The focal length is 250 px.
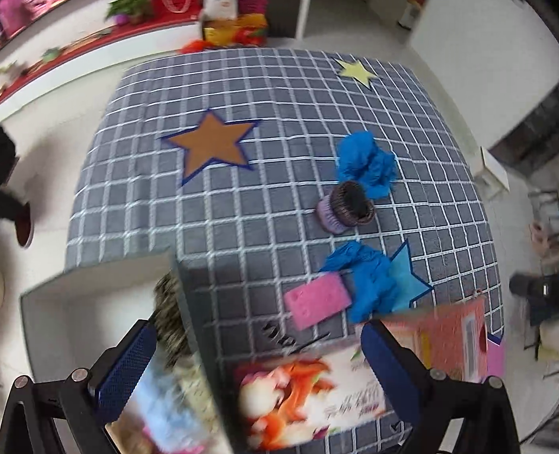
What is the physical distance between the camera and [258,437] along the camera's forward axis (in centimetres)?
16.8

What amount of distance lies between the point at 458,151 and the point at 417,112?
124mm

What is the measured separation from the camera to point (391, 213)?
1.130 ft

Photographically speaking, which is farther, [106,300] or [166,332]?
[106,300]

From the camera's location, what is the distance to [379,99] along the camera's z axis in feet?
1.440

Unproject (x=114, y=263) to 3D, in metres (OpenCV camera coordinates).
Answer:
(-0.150, 0.030, 0.184)

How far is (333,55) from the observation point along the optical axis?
48.2 centimetres

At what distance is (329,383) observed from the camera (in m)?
0.196

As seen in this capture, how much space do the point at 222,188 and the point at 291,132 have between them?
0.146 meters

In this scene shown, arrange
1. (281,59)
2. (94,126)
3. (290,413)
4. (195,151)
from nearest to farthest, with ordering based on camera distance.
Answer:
(290,413), (195,151), (281,59), (94,126)

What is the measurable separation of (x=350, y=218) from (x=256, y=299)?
144 millimetres

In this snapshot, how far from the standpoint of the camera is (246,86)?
400mm

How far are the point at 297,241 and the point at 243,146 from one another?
0.164 metres

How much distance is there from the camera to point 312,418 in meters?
0.181

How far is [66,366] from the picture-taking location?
17.7 centimetres

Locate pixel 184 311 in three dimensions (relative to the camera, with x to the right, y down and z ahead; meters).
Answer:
(-0.077, 0.068, 0.179)

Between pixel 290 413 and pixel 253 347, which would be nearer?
pixel 290 413

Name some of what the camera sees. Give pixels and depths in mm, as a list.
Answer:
- crumpled blue cloth (370, 283): 252 mm
- pink sponge (318, 299): 267 mm
- tabletop (264, 100): 390 mm
- orange-red box (444, 339): 142 mm
- grey bin (65, 319): 213 mm
